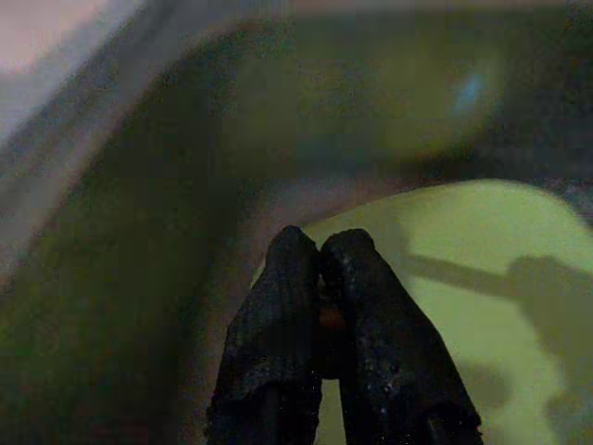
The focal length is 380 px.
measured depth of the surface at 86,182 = 15.6cm.
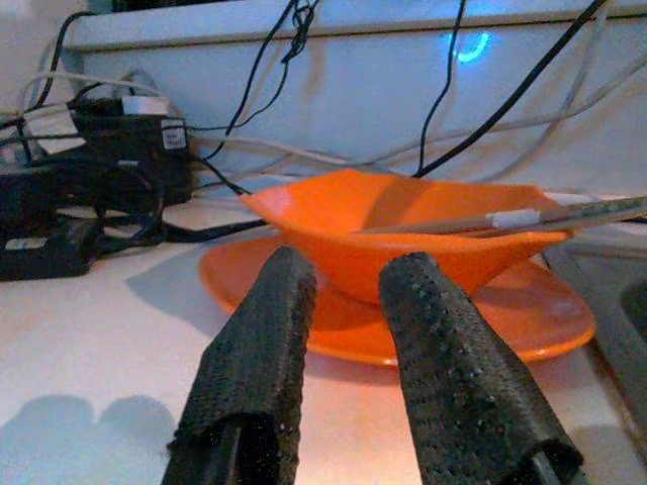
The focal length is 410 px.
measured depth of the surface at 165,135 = 48.6cm.
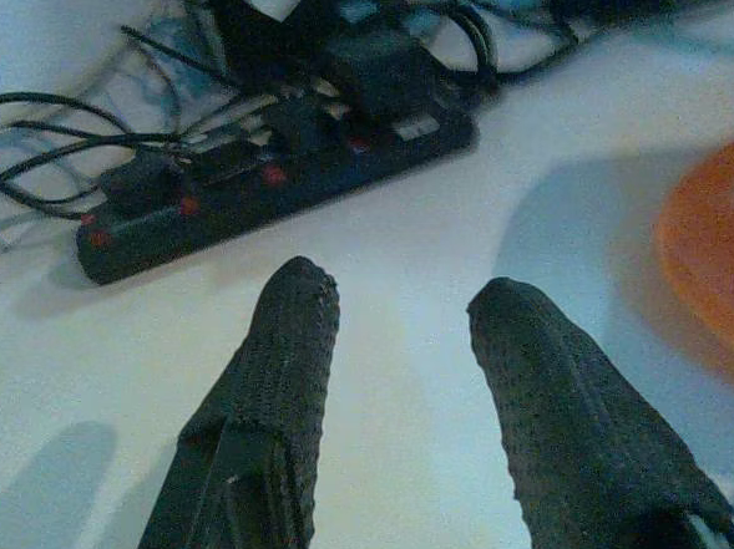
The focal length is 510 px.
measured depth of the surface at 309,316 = 8.1cm.
